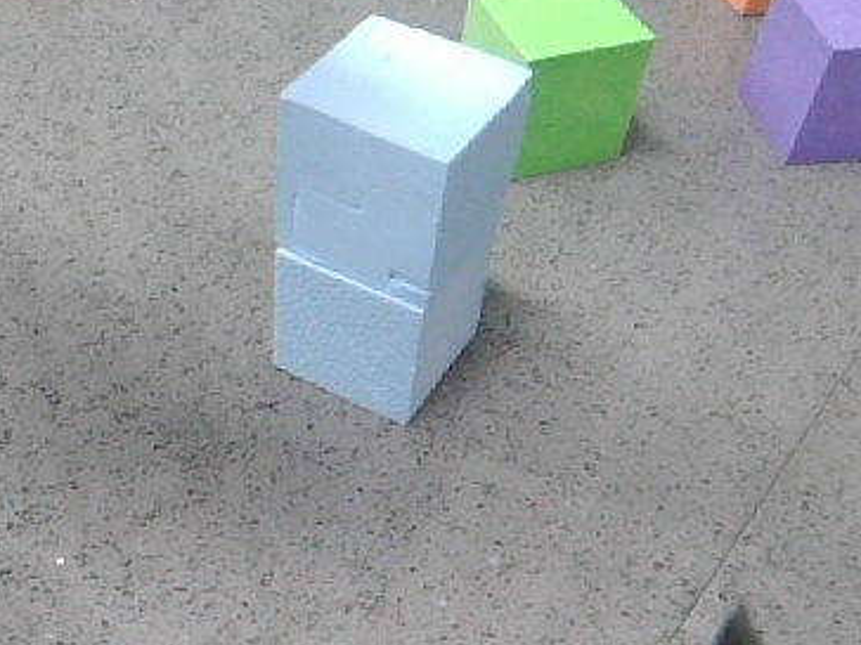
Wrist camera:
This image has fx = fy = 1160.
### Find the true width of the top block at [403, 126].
about 7.9 centimetres

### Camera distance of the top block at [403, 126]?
about 35.6 centimetres

